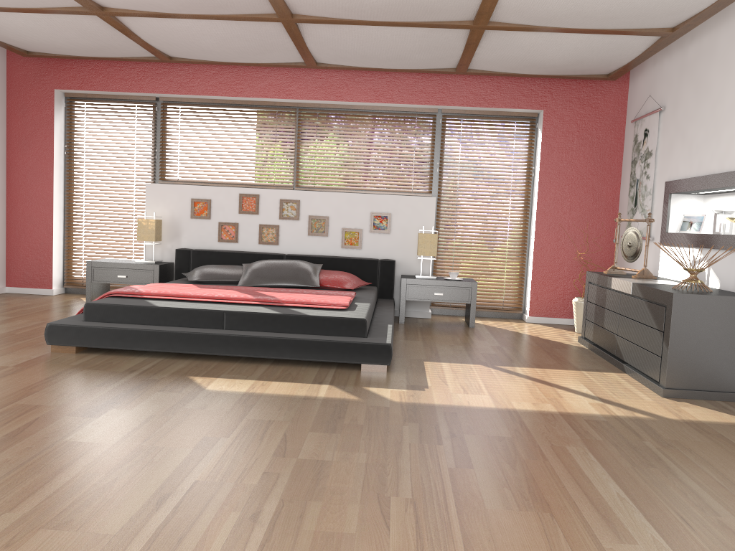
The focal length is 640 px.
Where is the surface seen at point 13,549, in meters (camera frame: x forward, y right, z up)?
(1.71, -0.95, -0.74)

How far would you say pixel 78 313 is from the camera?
4.50 meters

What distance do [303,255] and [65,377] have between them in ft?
9.81

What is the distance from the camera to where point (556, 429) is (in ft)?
9.79

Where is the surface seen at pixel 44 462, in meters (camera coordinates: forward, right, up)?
(2.30, -1.17, -0.68)

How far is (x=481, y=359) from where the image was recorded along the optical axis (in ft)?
14.7

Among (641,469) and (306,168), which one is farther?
(306,168)

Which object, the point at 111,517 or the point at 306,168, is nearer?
the point at 111,517

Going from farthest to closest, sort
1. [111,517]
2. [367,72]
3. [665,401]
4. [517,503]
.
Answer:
[367,72] → [665,401] → [517,503] → [111,517]

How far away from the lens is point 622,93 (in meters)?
6.18

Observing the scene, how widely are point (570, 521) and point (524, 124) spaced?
510 centimetres

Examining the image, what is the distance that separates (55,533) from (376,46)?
429cm

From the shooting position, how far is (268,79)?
249 inches

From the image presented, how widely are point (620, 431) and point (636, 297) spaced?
59.7 inches

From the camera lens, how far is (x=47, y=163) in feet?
21.3

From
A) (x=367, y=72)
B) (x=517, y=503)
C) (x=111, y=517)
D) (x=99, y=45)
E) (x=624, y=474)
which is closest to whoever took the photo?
(x=111, y=517)

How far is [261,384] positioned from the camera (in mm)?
3506

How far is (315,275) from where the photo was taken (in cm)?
565

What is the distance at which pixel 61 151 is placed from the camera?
663 cm

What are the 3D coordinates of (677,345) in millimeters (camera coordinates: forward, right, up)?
(3669, 1789, -403)

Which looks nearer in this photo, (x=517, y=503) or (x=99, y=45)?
(x=517, y=503)

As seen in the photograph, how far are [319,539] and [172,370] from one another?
7.02ft

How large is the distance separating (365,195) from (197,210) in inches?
66.5
